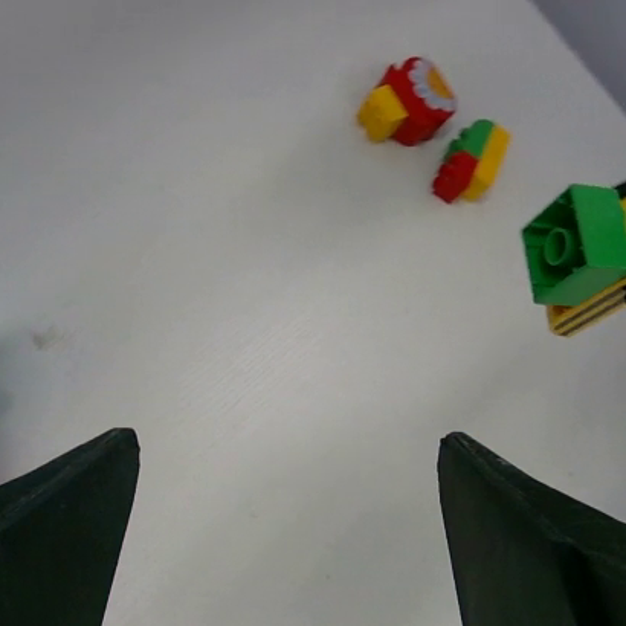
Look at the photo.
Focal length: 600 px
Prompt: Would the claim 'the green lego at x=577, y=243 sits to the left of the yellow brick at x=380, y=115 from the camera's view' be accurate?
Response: no

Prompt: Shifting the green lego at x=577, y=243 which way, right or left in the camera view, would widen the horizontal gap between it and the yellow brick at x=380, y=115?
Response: right

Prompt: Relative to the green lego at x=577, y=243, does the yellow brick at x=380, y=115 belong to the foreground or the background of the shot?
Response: the background

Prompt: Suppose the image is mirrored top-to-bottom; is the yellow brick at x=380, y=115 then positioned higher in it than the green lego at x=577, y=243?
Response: no

